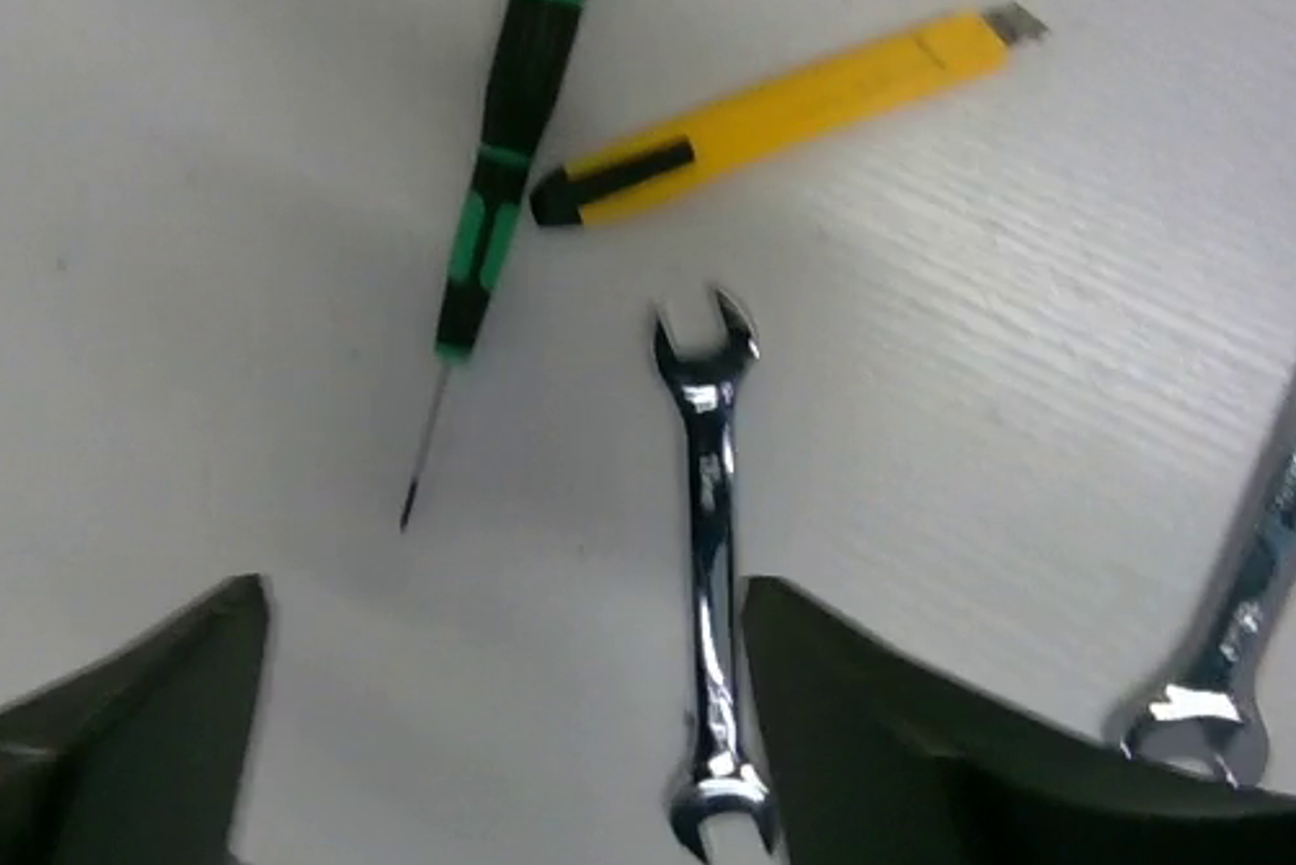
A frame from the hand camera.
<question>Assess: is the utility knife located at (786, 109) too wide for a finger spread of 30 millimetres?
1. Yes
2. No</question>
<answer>2</answer>
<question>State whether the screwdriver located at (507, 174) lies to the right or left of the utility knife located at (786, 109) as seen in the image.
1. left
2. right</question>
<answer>1</answer>
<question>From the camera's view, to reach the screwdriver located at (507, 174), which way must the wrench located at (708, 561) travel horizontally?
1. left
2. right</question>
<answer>1</answer>
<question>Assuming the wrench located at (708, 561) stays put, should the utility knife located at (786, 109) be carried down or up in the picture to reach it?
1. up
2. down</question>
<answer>2</answer>
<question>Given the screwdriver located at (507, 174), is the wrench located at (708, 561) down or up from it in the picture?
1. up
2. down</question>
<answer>2</answer>
